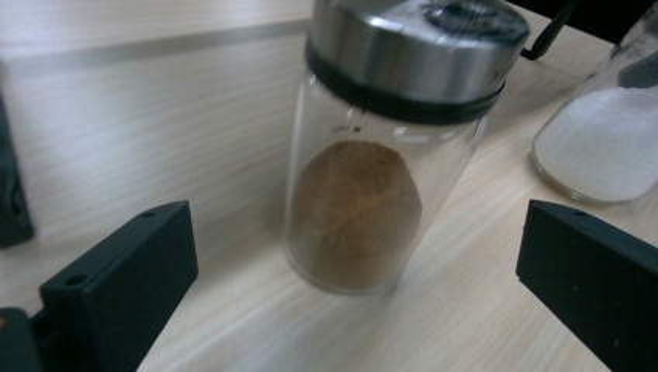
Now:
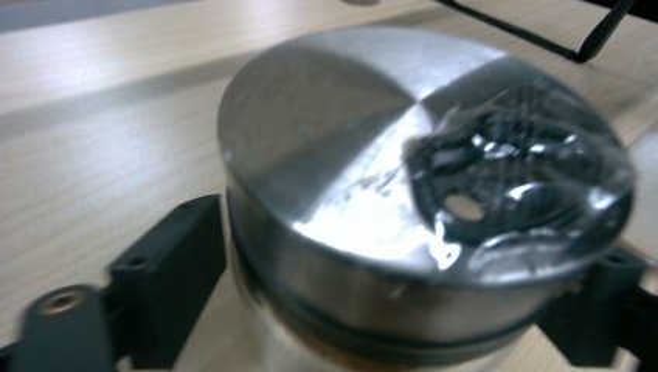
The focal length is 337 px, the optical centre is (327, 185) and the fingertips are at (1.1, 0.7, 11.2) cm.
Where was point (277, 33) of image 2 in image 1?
[252, 16]
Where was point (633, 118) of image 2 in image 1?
[566, 98]
